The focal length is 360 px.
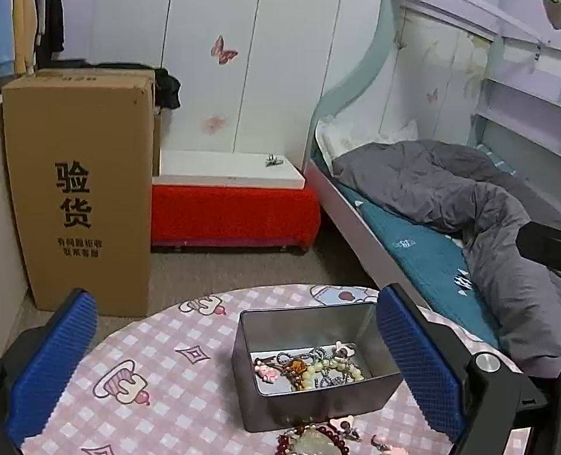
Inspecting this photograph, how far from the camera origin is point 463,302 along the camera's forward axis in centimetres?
95.8

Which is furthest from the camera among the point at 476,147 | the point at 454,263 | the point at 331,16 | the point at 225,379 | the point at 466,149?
the point at 476,147

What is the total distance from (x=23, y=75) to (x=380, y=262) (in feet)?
4.481

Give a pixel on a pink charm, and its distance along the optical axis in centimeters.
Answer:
(392, 451), 27.5 centimeters

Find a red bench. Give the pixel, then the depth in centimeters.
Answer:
(234,209), 151.6 centimeters

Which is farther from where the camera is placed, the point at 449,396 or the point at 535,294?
the point at 535,294

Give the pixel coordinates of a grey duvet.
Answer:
(469,191)

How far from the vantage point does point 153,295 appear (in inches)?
53.54

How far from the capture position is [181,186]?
55.68 inches

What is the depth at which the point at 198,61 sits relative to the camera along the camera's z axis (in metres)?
1.482

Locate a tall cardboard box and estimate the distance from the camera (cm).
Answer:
[81, 191], 94.3 cm

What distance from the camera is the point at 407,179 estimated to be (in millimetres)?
1453

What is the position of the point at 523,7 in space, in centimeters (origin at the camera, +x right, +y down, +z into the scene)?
(151.4, -122.8, 149.6)

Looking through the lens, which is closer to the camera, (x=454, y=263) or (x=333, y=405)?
(x=333, y=405)

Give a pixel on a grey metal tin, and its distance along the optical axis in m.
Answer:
(309, 407), 0.277 m

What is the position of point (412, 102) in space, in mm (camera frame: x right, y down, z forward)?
(762, -686, 1878)

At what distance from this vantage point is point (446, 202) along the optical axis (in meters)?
1.263

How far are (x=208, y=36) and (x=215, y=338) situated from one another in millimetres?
1457

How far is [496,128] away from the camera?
1965 millimetres

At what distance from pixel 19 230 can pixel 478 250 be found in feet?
4.946

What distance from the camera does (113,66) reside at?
1274 mm

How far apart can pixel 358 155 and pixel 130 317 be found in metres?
1.170
